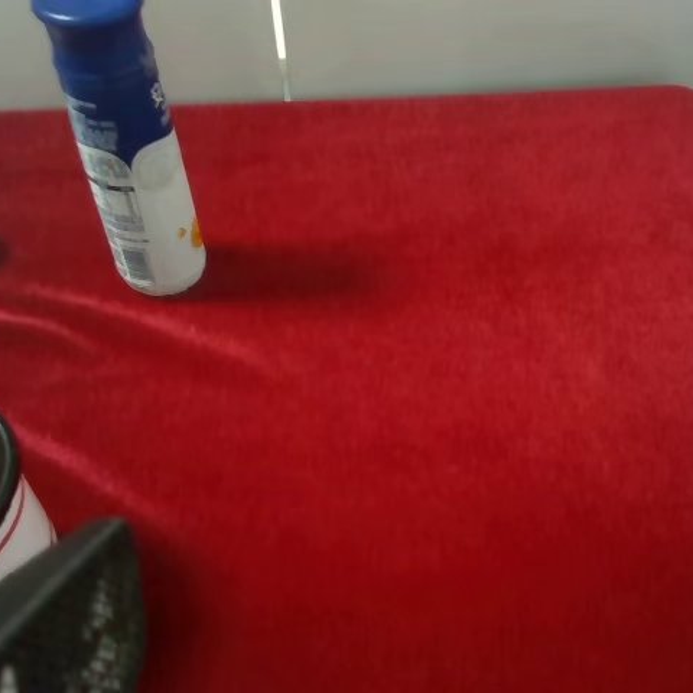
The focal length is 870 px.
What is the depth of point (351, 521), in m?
0.423
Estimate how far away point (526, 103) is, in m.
0.671
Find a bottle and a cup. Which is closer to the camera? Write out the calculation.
Bottle: pixel (101, 46), depth ~ 39.8 cm
Cup: pixel (18, 530), depth ~ 33.1 cm
Comparison: 33.1 < 39.8
Closer to the camera: cup
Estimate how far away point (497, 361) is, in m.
0.495
